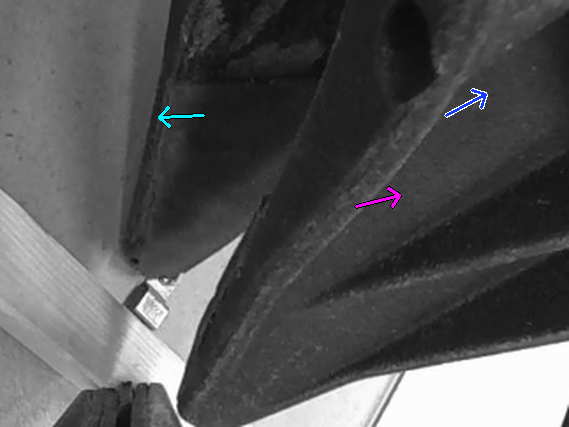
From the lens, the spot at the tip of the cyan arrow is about 13 centimeters away.
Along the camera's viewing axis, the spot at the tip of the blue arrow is 9 centimeters out.
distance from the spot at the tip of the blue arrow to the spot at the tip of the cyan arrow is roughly 6 centimeters
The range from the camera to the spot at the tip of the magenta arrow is 9 centimeters.
